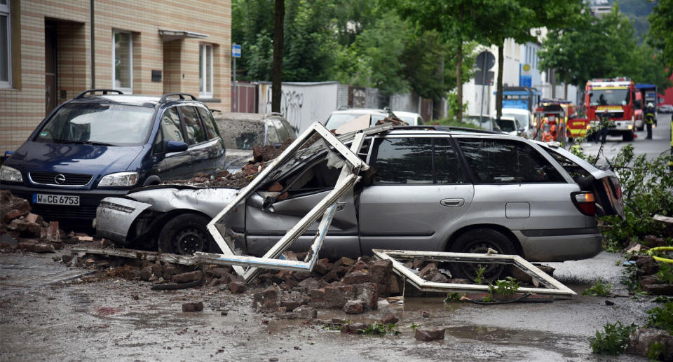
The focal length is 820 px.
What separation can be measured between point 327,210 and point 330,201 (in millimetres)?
158

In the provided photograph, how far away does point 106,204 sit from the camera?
8500mm

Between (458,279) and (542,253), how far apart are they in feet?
3.17

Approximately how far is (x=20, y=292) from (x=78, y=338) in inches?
68.0

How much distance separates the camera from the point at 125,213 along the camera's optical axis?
8273 millimetres

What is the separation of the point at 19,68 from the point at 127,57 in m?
4.77

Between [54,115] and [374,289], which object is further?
[54,115]

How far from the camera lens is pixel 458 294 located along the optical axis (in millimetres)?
7348

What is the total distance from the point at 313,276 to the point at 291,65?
23783mm

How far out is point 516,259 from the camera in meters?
7.66

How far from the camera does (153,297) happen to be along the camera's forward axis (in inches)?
280

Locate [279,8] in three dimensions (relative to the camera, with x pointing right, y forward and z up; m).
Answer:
(-1.19, 17.06, 3.61)

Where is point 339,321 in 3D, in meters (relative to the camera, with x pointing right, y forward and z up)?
(0.02, 6.32, -1.09)

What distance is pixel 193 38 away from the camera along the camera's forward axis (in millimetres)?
23281

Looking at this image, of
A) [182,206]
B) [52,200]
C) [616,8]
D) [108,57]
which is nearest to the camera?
[182,206]

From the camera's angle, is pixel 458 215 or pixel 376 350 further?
pixel 458 215

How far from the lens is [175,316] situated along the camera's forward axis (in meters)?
6.43

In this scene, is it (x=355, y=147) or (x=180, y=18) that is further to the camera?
(x=180, y=18)

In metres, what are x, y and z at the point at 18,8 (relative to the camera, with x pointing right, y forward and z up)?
(-6.14, 15.77, 3.35)

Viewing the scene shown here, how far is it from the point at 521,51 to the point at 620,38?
883 centimetres

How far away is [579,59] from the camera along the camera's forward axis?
6128 centimetres

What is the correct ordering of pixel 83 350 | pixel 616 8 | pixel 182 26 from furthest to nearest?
pixel 616 8
pixel 182 26
pixel 83 350

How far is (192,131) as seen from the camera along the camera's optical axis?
39.2ft
